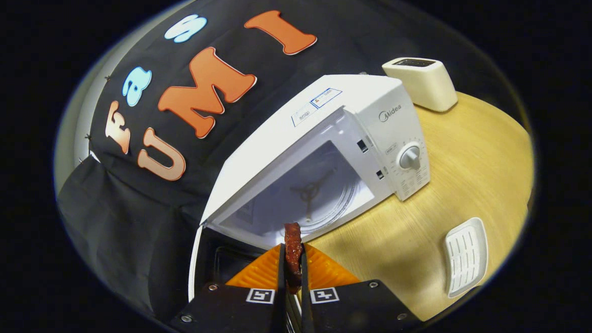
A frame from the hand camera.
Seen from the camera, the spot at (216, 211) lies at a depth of 9.5 inches.
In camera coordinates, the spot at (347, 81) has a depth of 9.0 inches.
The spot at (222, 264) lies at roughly 8.4 inches from the camera.
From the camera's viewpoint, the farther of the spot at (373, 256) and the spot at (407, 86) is the spot at (407, 86).
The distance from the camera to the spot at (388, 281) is 7.0 inches.
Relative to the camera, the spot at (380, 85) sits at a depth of 5.8 inches.
